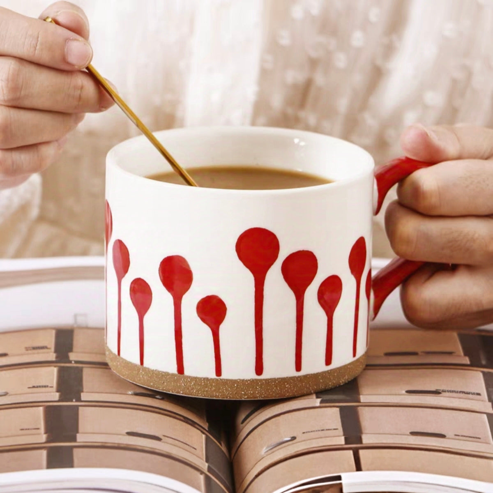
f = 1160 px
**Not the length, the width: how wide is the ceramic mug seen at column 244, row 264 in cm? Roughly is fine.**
9 centimetres

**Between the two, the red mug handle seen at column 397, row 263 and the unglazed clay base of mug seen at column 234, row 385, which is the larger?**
The unglazed clay base of mug

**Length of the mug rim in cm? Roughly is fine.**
9 centimetres

